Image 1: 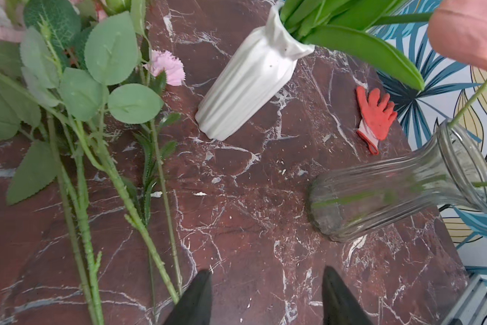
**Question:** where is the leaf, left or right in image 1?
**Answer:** Left

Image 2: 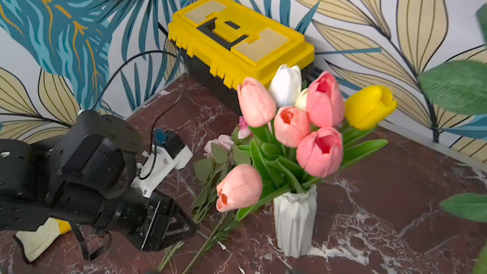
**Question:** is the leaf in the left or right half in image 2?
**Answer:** Right

